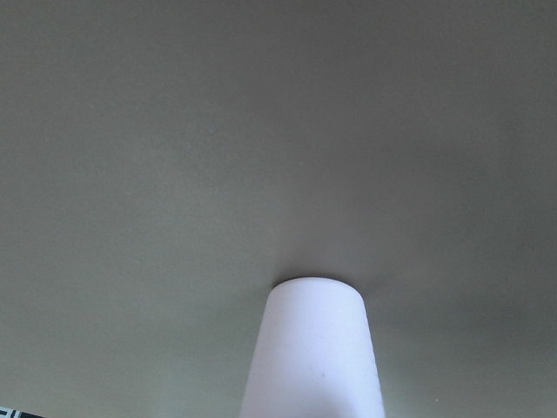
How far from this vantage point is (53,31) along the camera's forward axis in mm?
122

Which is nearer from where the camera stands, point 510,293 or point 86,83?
point 86,83

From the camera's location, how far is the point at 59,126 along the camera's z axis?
153 millimetres

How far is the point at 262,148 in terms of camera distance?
15.4cm

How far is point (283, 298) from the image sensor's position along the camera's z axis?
225 mm

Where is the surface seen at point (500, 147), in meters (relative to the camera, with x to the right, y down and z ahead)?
(0.079, -0.023, 0.145)

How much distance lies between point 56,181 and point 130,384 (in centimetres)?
37.3

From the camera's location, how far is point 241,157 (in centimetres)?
15.9

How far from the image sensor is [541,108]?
130 millimetres

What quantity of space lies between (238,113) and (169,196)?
0.197ft

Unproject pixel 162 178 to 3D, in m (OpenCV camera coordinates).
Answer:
(-0.050, -0.014, 0.173)

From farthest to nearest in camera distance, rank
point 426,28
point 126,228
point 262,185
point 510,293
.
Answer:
point 510,293
point 126,228
point 262,185
point 426,28

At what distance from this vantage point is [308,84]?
0.130 meters

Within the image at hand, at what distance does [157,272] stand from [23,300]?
12.9 cm

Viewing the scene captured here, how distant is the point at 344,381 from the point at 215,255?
0.091m

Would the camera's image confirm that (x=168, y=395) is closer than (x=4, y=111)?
No

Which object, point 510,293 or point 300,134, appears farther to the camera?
point 510,293

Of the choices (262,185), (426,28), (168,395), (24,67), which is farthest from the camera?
(168,395)

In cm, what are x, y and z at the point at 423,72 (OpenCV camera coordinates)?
(4.4, -4.2, 12.4)

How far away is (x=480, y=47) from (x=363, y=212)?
8.3 centimetres

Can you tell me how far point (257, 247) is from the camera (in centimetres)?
21.1

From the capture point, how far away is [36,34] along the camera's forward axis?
12.3 centimetres

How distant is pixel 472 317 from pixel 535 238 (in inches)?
3.63
